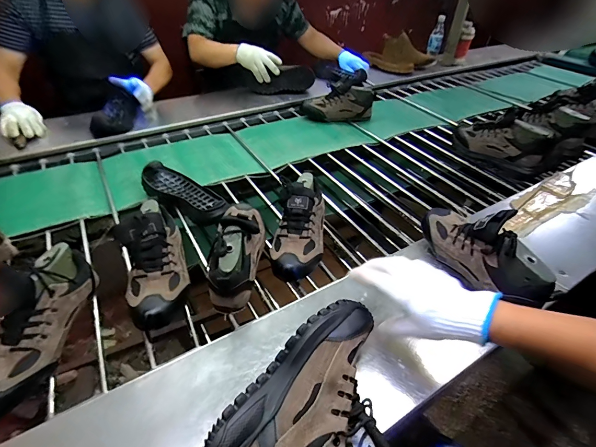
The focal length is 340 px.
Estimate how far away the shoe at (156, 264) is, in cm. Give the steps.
Edges: (143, 203), (166, 325)
Actual size across the view ≈ 21.8 cm
Size in the image = √((166 - 143)² + (325 - 203)²) = 124 px
Distance = focal length · actual size / size in the image = 340 · 21.8 / 124 = 59.8 cm
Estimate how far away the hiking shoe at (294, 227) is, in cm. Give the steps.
Edges: (302, 173), (298, 281)
Actual size across the view ≈ 21.9 cm
Size in the image = √((302 - 298)² + (281 - 173)²) = 108 px
Distance = focal length · actual size / size in the image = 340 · 21.9 / 108 = 68.9 cm
